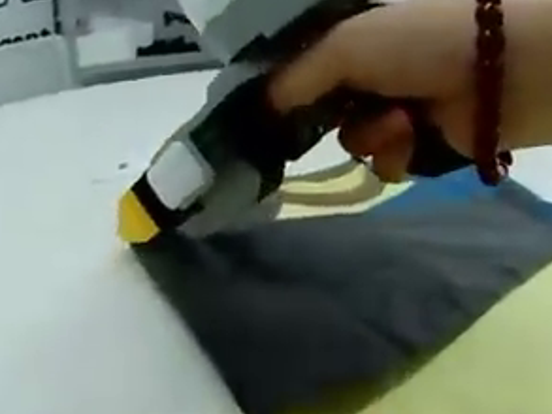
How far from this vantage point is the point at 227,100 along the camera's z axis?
0.467 ft

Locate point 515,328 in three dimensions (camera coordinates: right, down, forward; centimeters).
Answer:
(12.9, 5.9, 17.8)

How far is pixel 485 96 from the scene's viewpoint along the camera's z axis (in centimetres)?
11.4

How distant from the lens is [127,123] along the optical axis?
496 millimetres

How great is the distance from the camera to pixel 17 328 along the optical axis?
159mm

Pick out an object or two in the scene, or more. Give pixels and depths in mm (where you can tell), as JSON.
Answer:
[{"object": "red bead bracelet", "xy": [490, 78]}, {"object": "dark grey cloth garment", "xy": [351, 303], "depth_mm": 184}]

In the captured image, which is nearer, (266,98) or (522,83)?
(522,83)

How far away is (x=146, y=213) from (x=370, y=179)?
0.689 feet

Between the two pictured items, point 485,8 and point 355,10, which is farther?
point 355,10

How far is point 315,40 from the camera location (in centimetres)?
13.4

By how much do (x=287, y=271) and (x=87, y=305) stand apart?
10.4 centimetres

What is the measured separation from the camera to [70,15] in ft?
5.161

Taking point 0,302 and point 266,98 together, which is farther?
point 0,302

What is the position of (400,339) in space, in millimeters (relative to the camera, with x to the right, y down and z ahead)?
(56, 57, 165)

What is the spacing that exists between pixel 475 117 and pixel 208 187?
0.336ft

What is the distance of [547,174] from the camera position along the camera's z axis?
0.426 metres

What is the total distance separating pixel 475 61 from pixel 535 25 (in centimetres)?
2.6

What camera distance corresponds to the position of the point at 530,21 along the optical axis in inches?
3.91
